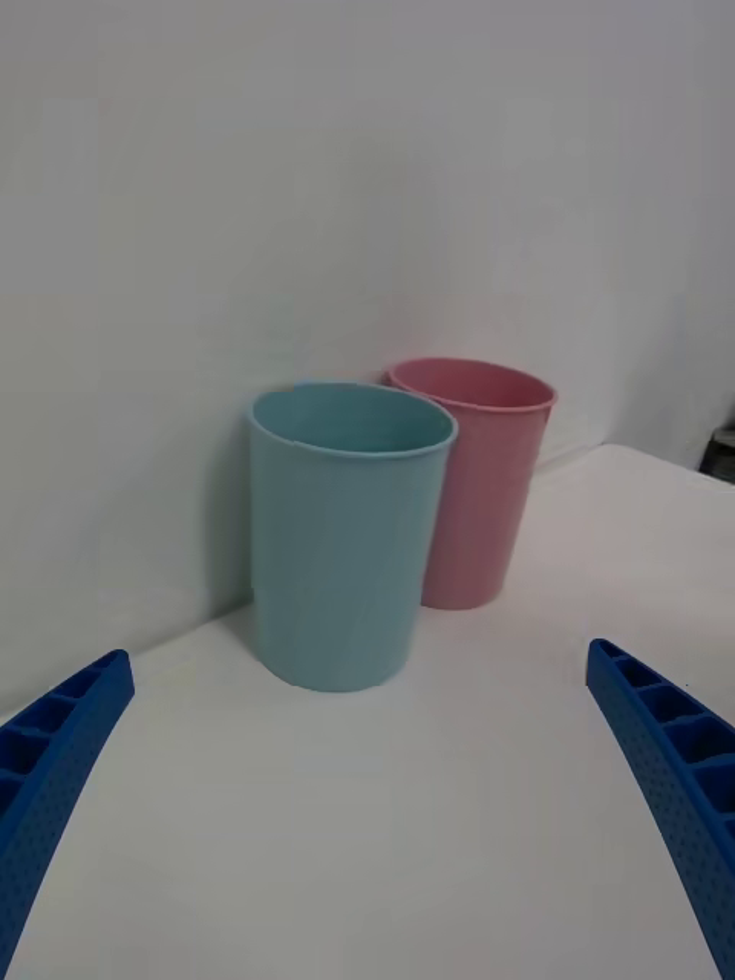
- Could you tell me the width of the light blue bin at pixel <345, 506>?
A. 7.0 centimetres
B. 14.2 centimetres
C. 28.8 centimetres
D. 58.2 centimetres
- B. 14.2 centimetres
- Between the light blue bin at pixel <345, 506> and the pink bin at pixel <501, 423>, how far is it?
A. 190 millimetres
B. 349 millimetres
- A. 190 millimetres
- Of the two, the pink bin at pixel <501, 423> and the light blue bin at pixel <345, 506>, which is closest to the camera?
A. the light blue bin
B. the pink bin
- A. the light blue bin
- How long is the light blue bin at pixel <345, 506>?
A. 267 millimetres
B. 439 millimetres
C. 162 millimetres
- A. 267 millimetres
